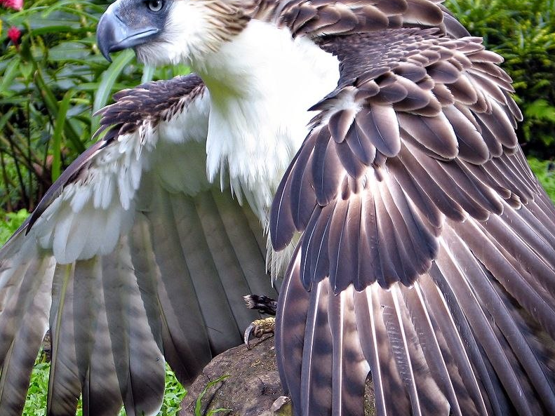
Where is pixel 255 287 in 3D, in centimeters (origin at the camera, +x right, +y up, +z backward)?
(-9, -30, -369)

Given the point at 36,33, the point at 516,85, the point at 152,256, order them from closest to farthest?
1. the point at 152,256
2. the point at 36,33
3. the point at 516,85

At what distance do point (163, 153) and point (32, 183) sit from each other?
338 centimetres

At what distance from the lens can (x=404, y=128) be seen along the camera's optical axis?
252 centimetres

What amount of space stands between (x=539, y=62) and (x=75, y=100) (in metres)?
3.96

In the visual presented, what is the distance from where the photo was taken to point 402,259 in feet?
7.60

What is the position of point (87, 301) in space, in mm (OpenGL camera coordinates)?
(-692, -340, -3549)

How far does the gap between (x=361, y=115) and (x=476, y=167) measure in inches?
13.2

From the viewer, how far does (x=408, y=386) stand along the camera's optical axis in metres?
2.17

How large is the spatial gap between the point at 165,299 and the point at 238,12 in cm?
112

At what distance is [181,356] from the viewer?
357 cm

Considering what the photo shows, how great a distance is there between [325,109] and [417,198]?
386 millimetres

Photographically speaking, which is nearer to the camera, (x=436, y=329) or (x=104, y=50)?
(x=436, y=329)

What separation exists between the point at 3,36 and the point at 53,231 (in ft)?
11.1

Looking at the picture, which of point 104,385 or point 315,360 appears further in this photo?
point 104,385

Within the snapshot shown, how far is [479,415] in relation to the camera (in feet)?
7.14

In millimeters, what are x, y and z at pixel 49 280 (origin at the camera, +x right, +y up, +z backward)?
(-822, -263, -3521)

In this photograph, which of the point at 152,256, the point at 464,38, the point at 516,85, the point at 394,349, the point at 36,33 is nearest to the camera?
the point at 394,349

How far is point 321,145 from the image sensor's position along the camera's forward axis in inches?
98.1

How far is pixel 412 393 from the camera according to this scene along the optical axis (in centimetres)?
217

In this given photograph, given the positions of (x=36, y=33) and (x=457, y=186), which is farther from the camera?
(x=36, y=33)

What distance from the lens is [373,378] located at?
2.18 metres

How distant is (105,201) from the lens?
3.52m
